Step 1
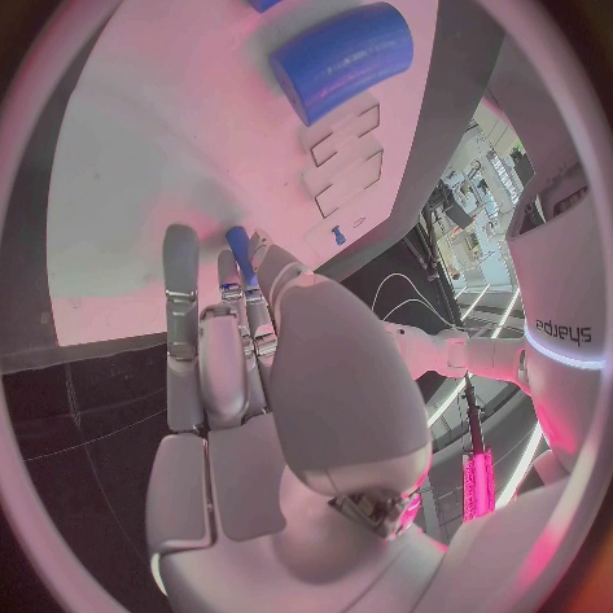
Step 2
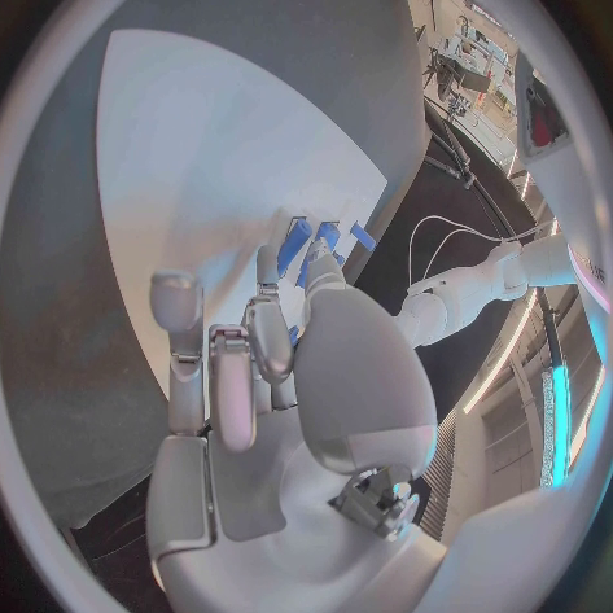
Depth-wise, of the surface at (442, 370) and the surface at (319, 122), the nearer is the surface at (319, 122).
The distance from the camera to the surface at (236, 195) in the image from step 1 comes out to four inches.
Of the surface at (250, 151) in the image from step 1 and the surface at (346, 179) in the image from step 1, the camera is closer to the surface at (250, 151) in the image from step 1.
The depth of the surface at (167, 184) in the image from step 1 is three inches.
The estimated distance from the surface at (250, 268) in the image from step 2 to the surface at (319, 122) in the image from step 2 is four inches.
